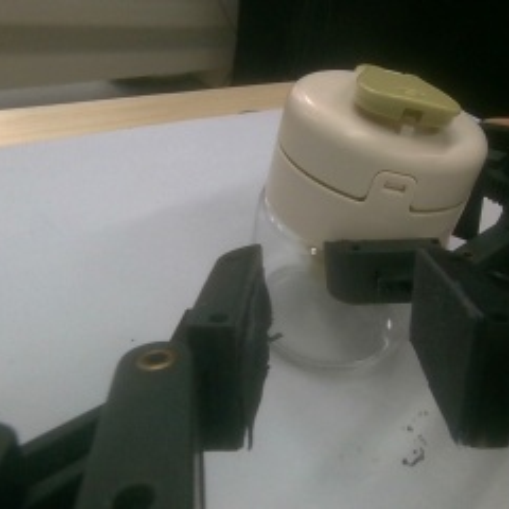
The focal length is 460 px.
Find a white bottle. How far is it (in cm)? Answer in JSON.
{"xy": [380, 143], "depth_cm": 14.6}
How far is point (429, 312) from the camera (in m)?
0.093
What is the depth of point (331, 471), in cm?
17.6
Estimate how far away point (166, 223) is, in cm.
27.4
